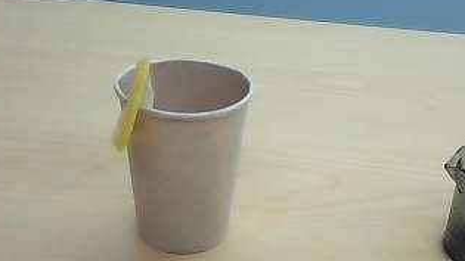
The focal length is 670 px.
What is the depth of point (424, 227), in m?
0.429
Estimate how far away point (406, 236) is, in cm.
41.8
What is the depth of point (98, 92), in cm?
56.6
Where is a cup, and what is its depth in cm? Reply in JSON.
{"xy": [185, 145], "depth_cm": 33.9}
